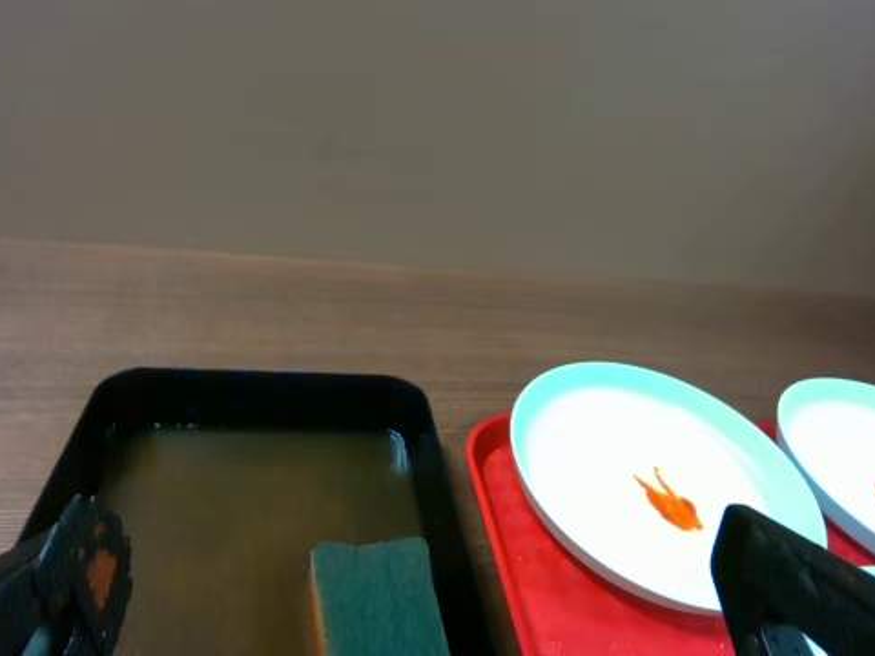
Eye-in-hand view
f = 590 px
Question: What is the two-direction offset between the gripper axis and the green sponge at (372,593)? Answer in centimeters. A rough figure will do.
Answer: left: 2 centimeters, then down: 14 centimeters

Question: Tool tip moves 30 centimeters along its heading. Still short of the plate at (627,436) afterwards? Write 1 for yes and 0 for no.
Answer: 0

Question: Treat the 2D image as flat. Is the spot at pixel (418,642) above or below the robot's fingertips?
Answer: below

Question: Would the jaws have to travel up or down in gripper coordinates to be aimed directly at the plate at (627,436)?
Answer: down

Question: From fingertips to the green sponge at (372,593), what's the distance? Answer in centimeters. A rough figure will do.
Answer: 17 centimeters

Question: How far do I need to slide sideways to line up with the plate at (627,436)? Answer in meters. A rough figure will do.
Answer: right: 0.14 meters

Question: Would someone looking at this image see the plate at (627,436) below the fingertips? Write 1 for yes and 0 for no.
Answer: 0

